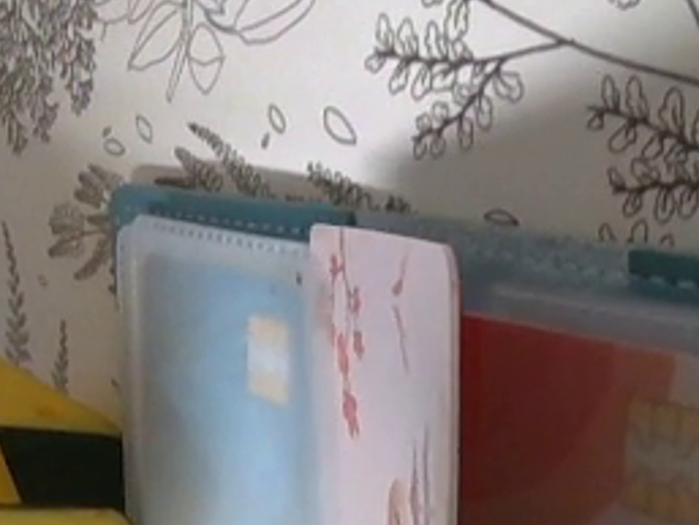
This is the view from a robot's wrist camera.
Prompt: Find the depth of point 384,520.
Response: Approximately 4.3 in.

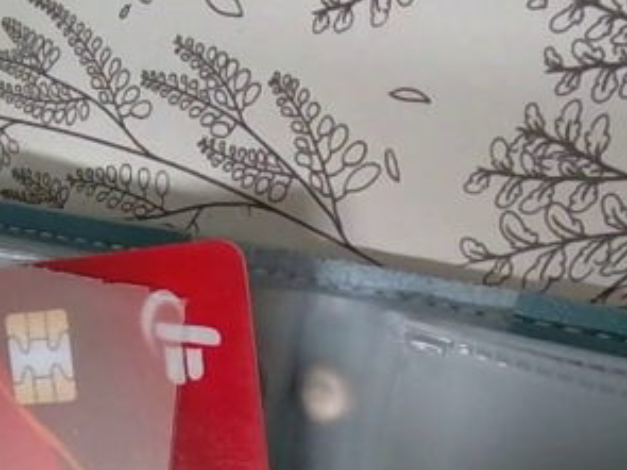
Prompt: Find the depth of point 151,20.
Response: Approximately 4.5 in.

